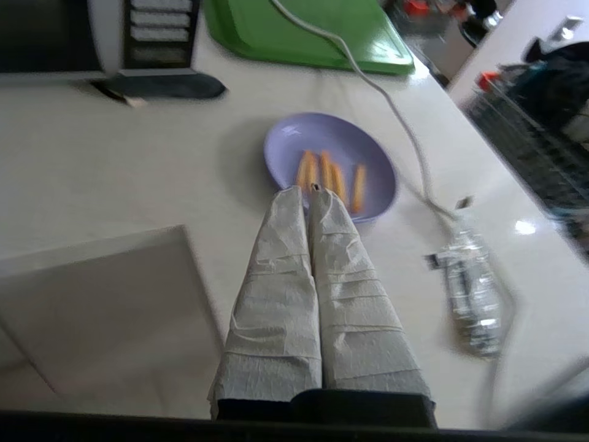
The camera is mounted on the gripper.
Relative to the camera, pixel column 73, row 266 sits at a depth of 40cm.
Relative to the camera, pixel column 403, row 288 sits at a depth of 50cm.
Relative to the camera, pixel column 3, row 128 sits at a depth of 44cm.
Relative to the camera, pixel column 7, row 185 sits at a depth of 41cm.
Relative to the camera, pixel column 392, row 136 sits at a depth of 67cm.
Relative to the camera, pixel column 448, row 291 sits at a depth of 52cm.
